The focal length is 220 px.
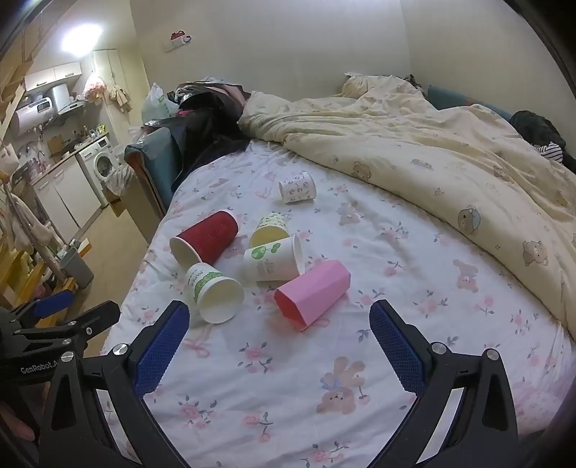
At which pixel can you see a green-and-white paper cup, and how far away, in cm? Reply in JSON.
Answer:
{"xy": [215, 293], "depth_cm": 28.2}

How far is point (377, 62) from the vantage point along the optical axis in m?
1.075

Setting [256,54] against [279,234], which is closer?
[279,234]

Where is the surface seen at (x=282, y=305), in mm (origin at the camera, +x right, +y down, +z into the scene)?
(4, 88, 286)

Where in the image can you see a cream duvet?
[414,144]

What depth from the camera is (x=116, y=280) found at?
1092 mm

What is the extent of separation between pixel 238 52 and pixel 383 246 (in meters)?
1.594

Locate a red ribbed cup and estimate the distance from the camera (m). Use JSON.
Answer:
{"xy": [205, 241], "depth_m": 0.357}

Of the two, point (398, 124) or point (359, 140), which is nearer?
point (359, 140)

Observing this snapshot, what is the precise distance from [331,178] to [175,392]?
0.567 m

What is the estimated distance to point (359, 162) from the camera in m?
0.489

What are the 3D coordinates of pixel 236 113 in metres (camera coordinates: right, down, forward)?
(-0.230, -0.679, 1.045)

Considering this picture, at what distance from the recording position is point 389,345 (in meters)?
0.084

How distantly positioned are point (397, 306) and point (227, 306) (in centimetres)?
24.3

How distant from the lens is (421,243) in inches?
13.08

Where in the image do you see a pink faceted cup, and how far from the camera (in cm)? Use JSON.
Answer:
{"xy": [310, 293], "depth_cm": 25.7}

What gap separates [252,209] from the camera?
1.655ft

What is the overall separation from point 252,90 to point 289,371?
164.3cm

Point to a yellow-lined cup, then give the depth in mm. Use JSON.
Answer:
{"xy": [270, 229], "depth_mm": 345}

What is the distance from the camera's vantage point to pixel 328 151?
1.873 ft

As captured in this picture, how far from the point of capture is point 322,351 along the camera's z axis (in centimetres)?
24.9

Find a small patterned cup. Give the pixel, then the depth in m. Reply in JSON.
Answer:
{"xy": [297, 188], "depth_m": 0.477}
